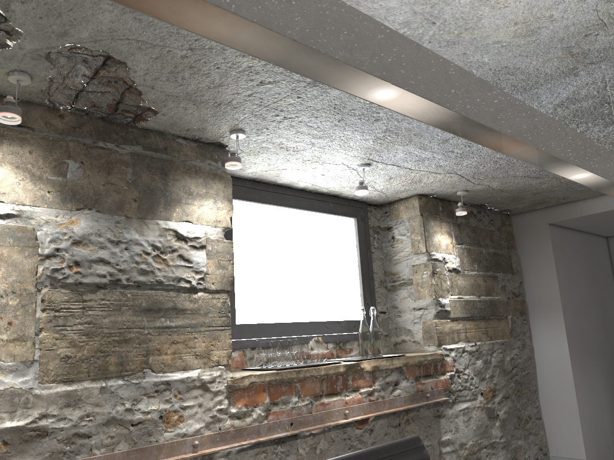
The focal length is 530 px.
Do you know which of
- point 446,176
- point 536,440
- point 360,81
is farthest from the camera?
point 536,440

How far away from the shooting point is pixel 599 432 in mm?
4283

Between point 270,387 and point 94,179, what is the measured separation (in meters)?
1.21

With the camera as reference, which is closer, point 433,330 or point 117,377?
point 117,377

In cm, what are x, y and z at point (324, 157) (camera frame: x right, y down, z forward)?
(9, -39, 284)

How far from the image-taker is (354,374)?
289cm

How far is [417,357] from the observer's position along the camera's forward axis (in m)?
3.26

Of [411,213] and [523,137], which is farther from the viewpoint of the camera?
[411,213]

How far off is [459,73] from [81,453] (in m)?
1.76

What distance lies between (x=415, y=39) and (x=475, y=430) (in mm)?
2781

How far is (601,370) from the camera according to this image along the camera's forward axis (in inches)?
179

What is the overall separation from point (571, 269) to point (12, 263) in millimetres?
4246

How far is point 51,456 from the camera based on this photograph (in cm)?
182

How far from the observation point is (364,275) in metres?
3.67

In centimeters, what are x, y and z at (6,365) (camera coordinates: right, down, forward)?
(-101, 45, 178)

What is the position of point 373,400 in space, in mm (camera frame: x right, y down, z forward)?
(371, 946, 2949)

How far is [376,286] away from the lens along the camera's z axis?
375 centimetres

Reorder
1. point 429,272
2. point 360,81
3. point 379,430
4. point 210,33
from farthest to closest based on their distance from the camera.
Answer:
point 429,272 → point 379,430 → point 360,81 → point 210,33

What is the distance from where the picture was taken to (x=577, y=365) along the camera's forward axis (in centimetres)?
423

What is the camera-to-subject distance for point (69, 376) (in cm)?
191

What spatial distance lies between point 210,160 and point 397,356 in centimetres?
160

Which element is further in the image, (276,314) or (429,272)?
(429,272)

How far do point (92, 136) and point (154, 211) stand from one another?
39 centimetres
